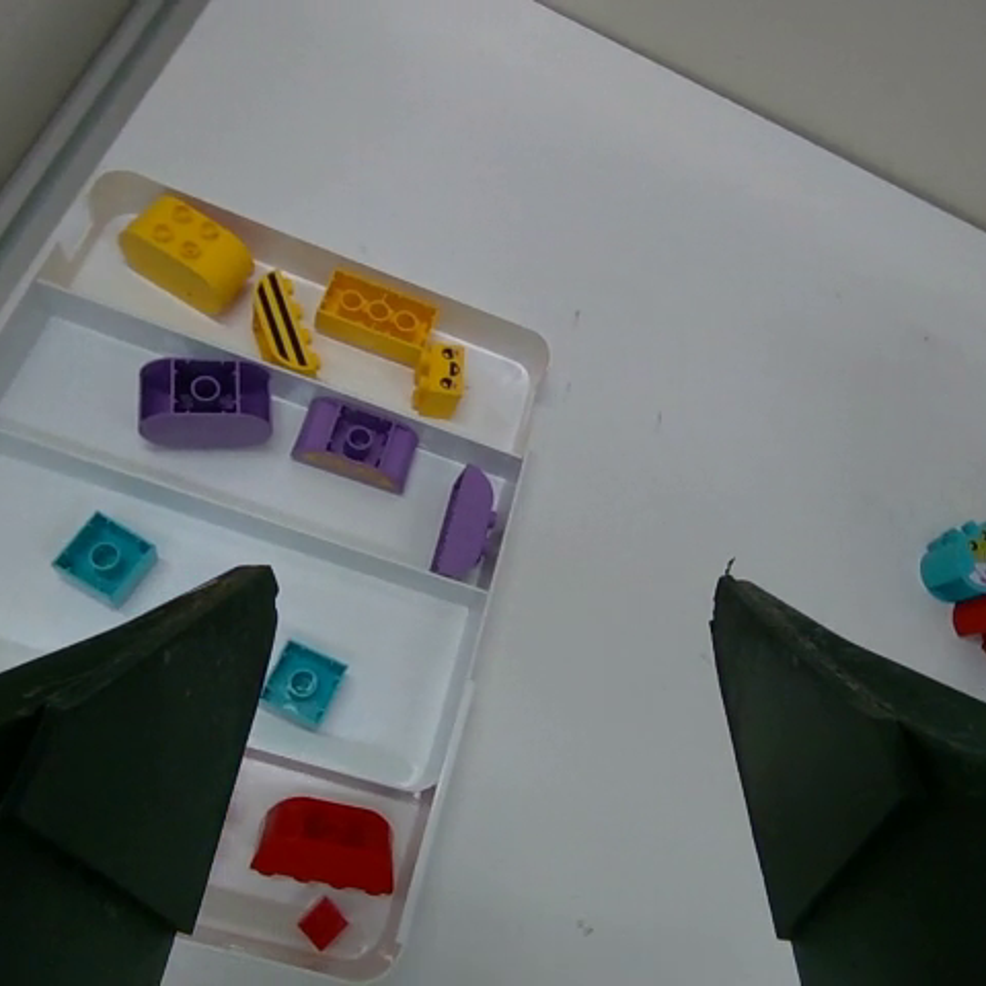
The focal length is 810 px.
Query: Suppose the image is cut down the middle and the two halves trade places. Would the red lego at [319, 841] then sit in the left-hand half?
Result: No
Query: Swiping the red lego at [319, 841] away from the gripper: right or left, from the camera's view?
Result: Left
